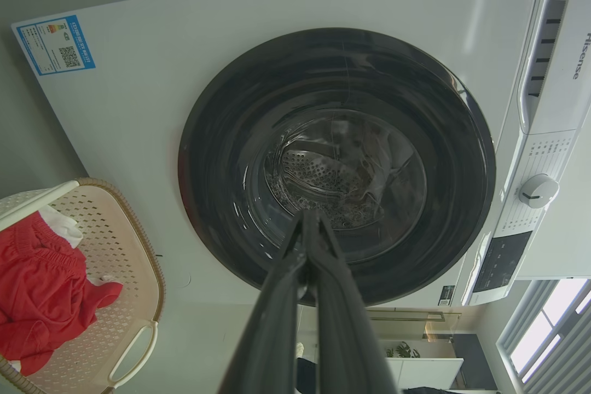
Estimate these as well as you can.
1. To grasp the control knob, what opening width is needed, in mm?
52
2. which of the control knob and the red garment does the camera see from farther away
control knob
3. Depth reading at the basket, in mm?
439
